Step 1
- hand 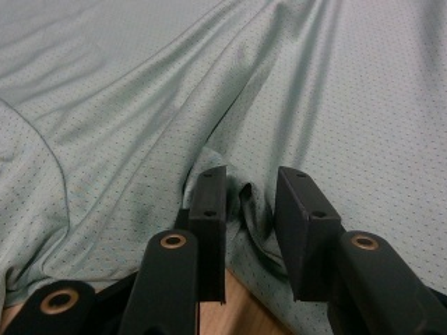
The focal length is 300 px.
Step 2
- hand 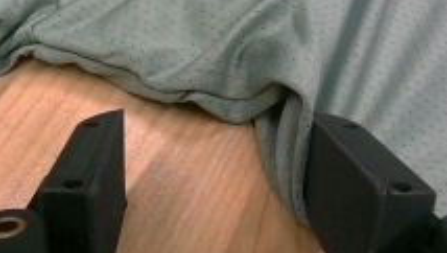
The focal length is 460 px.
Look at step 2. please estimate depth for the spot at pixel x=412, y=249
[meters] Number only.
0.071
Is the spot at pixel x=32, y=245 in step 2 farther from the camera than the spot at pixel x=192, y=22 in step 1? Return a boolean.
False
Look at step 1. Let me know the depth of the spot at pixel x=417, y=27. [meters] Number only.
0.156
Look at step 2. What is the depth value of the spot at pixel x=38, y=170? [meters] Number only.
0.107
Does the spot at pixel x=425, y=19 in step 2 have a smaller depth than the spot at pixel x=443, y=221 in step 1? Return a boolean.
False
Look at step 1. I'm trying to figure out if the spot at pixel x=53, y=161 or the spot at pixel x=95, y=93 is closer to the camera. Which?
spot at pixel x=53, y=161
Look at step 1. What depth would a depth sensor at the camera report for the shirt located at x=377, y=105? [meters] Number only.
0.127
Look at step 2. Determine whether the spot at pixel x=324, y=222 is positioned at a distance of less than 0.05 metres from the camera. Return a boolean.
False
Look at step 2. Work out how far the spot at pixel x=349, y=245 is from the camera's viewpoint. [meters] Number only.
0.077
